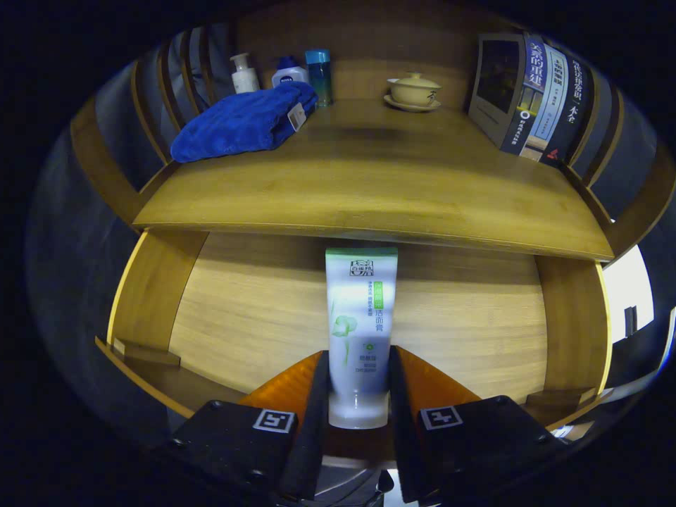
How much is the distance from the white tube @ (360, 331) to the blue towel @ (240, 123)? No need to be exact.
about 25 cm
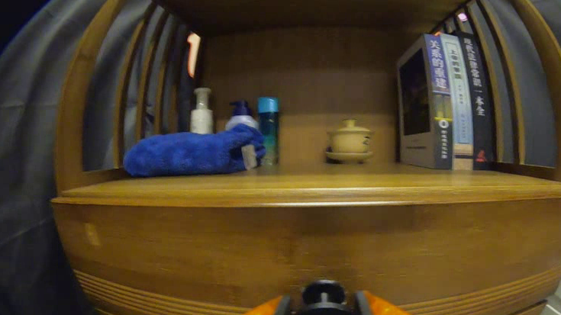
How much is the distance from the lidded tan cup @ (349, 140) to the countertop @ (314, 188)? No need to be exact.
about 28 cm
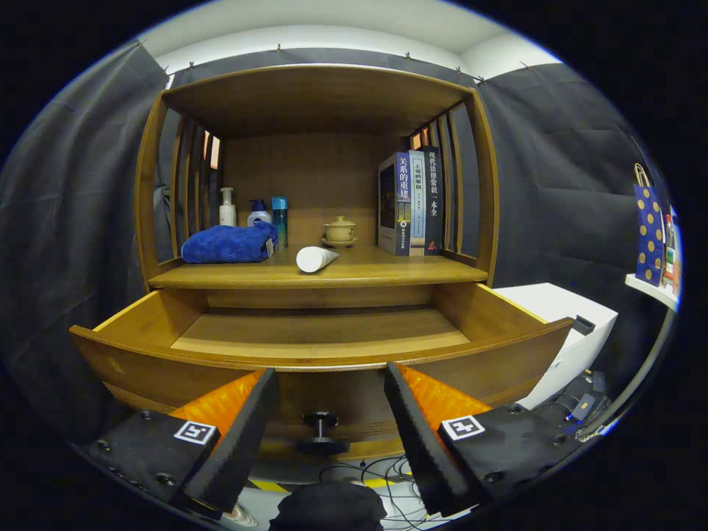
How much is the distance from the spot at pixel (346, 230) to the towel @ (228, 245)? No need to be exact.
about 28 cm
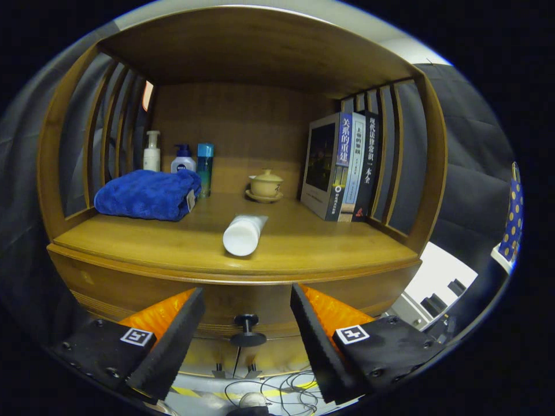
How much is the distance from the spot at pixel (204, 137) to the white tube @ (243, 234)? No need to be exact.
about 40 cm
